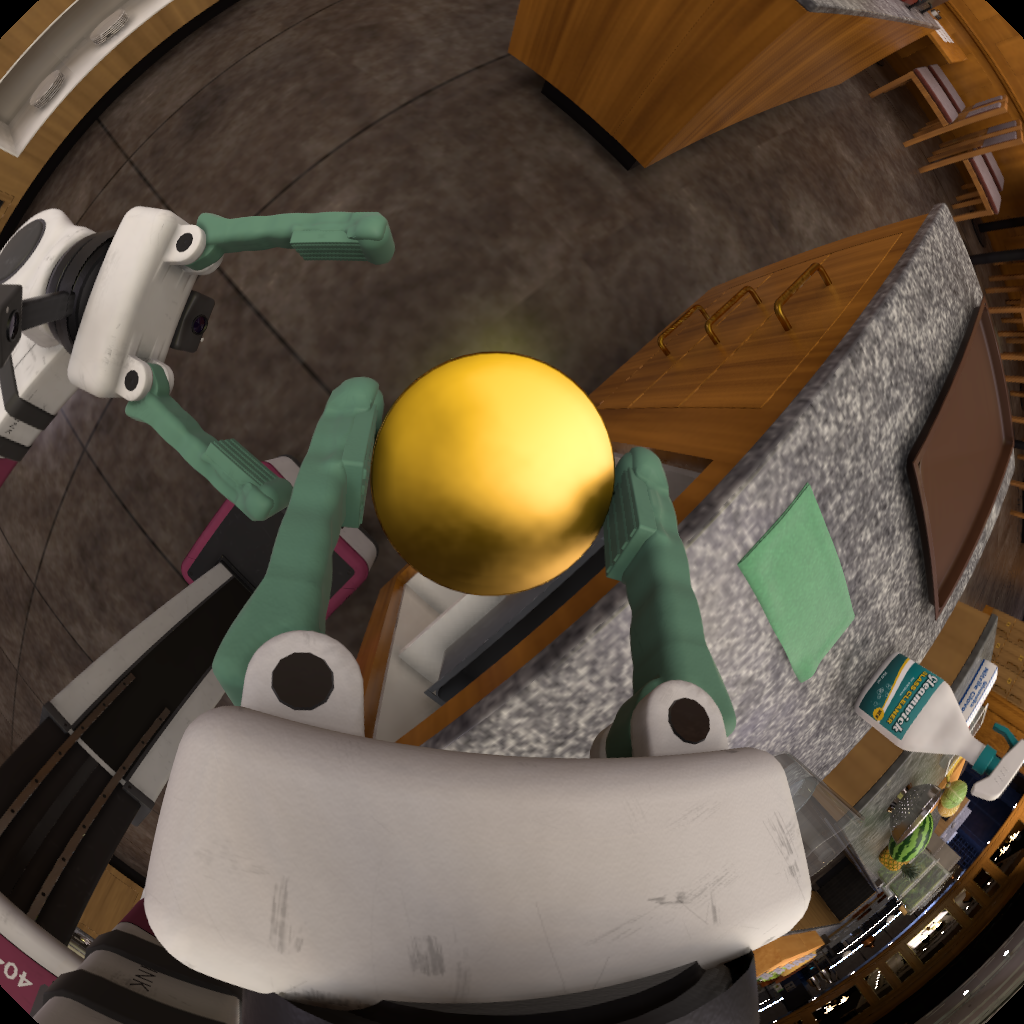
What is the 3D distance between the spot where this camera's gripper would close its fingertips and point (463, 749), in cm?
27.5

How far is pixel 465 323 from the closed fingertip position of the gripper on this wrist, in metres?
1.060

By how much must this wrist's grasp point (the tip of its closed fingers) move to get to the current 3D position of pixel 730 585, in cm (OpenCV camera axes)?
(18.2, 8.0, 17.3)

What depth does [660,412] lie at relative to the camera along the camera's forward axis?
56.6cm

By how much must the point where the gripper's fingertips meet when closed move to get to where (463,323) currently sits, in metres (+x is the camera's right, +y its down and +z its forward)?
(-0.128, -0.494, 0.928)

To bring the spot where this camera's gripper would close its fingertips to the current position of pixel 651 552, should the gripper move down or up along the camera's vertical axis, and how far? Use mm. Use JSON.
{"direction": "down", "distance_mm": 30}

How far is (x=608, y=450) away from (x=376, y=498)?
74mm

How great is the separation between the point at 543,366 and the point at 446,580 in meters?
0.073

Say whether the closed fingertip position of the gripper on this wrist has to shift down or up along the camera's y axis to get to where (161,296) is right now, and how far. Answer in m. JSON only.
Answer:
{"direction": "up", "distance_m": 0.078}

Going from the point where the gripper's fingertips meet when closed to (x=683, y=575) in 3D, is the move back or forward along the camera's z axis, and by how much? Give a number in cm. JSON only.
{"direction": "back", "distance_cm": 3.5}

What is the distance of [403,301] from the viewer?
3.357 feet

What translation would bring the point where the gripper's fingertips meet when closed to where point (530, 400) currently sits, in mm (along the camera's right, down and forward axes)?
(10, -14, -11)

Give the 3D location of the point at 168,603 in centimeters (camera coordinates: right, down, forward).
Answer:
(-67.0, 17.8, 61.4)

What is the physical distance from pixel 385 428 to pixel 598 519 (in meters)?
0.073

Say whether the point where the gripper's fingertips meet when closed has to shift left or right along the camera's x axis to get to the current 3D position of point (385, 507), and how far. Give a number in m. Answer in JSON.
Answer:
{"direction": "left", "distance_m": 0.034}

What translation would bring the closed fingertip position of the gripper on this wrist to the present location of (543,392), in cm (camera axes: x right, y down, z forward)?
(1.4, -1.6, -1.1)

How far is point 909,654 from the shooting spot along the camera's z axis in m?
0.410

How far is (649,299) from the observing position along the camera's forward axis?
1118 mm

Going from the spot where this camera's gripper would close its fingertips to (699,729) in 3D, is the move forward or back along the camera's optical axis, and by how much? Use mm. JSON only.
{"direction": "back", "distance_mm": 72}

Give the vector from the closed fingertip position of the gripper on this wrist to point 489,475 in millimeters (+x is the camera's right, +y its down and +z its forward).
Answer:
(-3, 9, -8)
